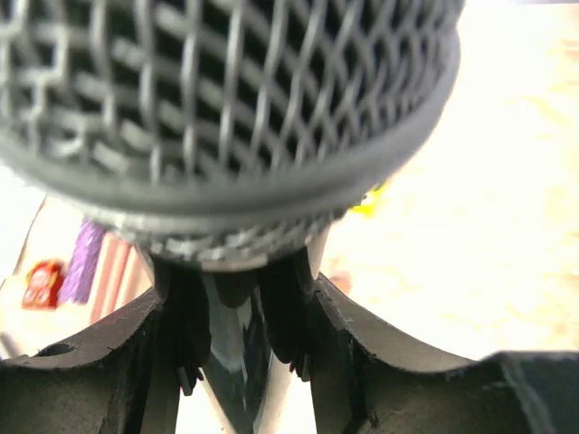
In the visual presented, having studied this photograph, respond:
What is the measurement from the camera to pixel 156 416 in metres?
0.086

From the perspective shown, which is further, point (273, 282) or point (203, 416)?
point (203, 416)

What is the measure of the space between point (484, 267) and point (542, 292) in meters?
0.063

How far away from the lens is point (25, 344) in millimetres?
539

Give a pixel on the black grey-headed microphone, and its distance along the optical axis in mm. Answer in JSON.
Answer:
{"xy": [201, 108], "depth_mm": 51}

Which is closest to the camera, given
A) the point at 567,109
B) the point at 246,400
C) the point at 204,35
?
the point at 204,35

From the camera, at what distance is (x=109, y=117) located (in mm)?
50

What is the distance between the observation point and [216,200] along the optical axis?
57 millimetres

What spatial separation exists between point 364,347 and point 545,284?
1.552 ft

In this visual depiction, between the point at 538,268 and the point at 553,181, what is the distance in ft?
0.367

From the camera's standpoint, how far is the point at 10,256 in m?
0.587

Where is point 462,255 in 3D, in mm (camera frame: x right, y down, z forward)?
(206, 46, 484)

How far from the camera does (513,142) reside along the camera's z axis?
518mm

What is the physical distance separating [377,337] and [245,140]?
53 mm

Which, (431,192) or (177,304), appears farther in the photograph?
(431,192)

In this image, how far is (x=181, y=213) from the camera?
0.188ft

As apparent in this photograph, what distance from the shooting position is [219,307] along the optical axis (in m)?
0.104

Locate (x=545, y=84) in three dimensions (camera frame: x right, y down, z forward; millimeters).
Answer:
(334, -174, 536)
